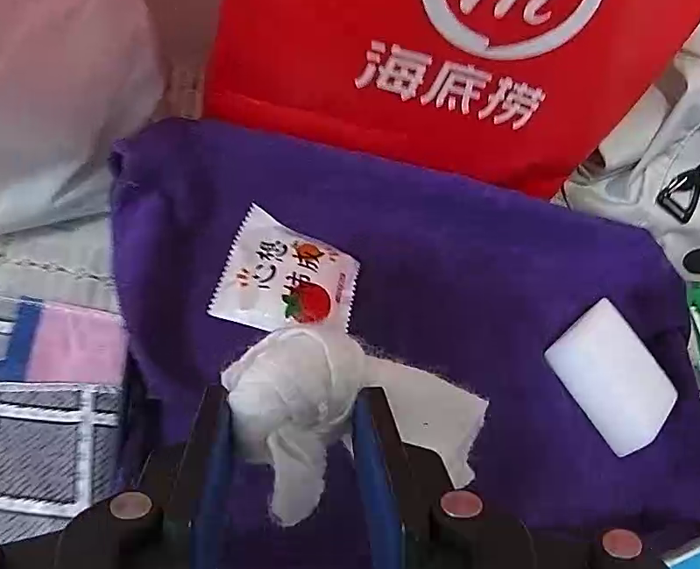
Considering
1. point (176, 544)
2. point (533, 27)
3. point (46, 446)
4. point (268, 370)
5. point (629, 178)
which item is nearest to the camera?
point (176, 544)

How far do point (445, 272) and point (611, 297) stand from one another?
0.425 feet

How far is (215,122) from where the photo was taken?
0.25m

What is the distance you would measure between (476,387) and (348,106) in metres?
0.15

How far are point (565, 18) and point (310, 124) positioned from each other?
0.14 metres

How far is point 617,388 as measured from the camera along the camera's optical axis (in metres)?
0.27

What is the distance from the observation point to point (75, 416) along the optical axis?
0.19m

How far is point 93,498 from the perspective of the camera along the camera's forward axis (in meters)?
0.18

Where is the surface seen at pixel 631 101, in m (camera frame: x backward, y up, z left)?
(-0.258, 0.099, -0.158)

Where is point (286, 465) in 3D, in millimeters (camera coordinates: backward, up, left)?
(-118, -41, 14)

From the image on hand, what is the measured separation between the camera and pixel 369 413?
0.11 m

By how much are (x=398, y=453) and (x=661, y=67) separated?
258mm

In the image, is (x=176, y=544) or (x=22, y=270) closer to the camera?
(x=176, y=544)

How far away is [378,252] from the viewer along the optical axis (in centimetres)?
28.6

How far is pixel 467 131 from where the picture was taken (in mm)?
269

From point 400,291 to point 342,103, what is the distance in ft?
0.33

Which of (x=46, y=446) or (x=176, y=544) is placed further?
(x=46, y=446)

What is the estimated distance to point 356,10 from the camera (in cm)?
20.4

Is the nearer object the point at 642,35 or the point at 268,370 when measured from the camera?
the point at 268,370

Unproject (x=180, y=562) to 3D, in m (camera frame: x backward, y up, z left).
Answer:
(-0.067, -0.040, 0.023)

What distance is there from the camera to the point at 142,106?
8.97 inches

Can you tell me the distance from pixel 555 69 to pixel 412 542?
23.5cm

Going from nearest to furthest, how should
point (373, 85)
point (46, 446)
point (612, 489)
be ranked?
1. point (46, 446)
2. point (373, 85)
3. point (612, 489)
